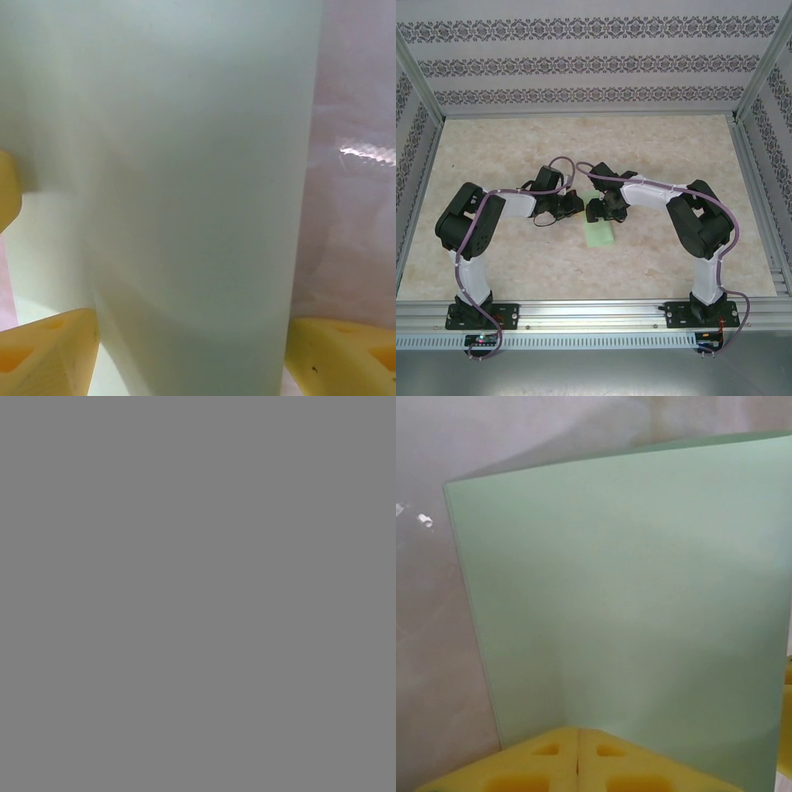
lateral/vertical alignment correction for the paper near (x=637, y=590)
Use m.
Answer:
Right: 0.011 m, up: 0.036 m
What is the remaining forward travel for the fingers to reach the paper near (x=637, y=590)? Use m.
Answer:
0.006 m
